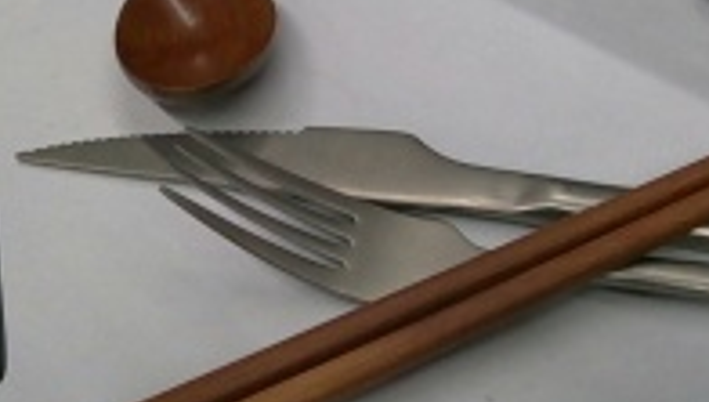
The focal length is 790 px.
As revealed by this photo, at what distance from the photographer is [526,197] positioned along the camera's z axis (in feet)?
0.537

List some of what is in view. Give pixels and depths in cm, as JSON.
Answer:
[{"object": "brown spoon", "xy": [189, 5], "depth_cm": 19.8}]

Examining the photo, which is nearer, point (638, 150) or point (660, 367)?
point (660, 367)

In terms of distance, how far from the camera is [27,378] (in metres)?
0.151

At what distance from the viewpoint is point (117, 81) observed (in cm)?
20.2

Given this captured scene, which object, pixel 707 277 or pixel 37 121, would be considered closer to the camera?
pixel 707 277

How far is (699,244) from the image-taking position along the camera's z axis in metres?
0.154

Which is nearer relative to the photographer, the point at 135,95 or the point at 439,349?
the point at 439,349

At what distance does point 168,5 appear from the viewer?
0.653 feet

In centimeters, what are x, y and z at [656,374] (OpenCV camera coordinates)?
(5.3, 3.0, 14.4)

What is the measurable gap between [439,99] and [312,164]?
0.036 metres

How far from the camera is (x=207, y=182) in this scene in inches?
6.92

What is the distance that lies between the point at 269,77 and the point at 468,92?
0.164 ft

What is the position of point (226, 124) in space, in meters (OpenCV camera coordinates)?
(-0.032, -0.019, 0.189)

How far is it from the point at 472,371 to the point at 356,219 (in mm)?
40

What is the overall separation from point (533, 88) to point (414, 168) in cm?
3.8

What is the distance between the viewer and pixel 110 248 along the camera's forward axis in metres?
0.169

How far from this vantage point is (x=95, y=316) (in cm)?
15.8
